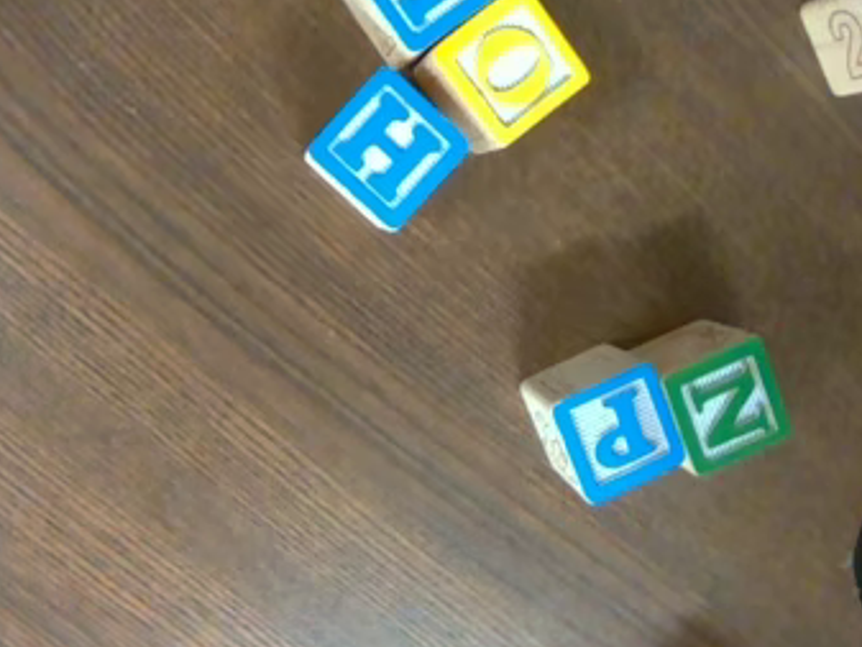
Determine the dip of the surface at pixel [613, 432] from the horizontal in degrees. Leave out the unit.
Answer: 1
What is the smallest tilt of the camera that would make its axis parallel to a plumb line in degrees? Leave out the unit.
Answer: 13
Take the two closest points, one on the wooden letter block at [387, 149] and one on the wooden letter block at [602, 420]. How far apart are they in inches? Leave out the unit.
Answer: 2.3
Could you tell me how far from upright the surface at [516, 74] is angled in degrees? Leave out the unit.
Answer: 87
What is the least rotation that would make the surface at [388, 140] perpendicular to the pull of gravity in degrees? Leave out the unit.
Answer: 1
